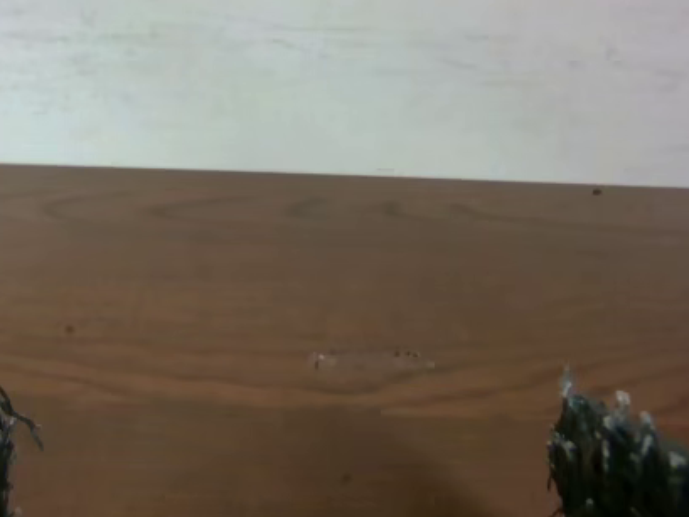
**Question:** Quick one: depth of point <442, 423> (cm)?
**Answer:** around 32.5 cm

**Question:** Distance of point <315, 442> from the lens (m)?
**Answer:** around 0.303 m

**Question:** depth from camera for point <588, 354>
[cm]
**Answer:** around 39.3 cm

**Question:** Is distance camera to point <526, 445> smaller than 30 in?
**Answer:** yes

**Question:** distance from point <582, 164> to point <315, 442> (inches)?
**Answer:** around 18.8 in

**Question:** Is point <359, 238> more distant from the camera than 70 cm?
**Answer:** no

